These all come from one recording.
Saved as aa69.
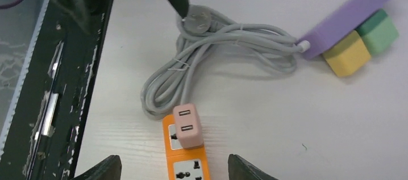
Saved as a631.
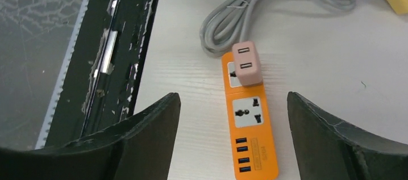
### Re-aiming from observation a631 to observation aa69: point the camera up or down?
up

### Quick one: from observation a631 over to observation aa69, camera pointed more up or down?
up

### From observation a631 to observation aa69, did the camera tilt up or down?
up

